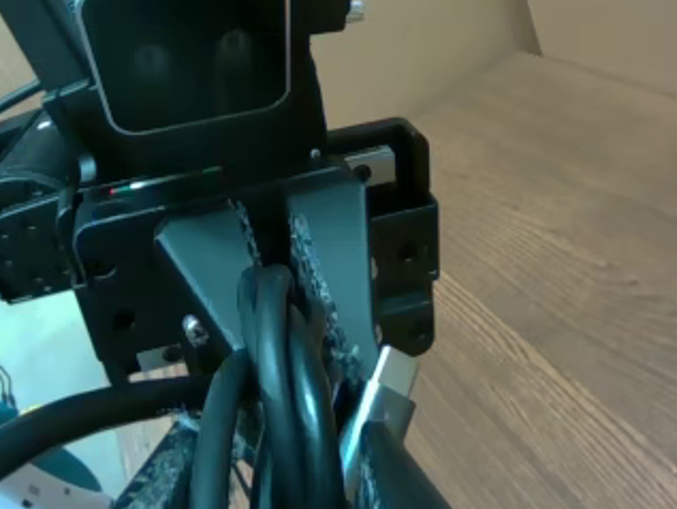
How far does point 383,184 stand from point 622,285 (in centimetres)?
56.8

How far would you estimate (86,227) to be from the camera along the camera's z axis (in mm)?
170

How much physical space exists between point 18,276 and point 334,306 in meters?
0.182

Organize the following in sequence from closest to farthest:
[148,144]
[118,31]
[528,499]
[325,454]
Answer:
1. [325,454]
2. [118,31]
3. [148,144]
4. [528,499]

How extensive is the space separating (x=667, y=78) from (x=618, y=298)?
0.358 meters

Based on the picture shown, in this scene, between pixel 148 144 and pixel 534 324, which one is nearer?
pixel 148 144

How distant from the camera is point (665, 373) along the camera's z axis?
61.5cm

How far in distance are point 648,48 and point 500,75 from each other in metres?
0.267

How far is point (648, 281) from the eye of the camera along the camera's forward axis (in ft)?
2.284

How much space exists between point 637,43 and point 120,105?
0.891 metres

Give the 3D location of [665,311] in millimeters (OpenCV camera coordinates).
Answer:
(301, 51, 661)

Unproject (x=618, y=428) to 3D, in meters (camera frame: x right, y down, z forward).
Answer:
(0.229, 0.142, 0.595)

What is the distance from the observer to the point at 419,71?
1.101 m

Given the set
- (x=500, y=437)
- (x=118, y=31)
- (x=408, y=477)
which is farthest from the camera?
(x=500, y=437)

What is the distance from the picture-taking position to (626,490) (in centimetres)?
55.4

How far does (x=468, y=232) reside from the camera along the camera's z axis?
33.66 inches

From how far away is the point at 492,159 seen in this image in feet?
3.117

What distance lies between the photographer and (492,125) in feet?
3.332

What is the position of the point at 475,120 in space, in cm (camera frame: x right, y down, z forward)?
(20.4, -20.1, 103.9)

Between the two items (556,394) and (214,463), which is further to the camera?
(556,394)

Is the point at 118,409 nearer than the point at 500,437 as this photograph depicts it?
Yes

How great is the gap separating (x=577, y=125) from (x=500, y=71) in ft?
0.758

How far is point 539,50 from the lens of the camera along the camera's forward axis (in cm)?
111.0
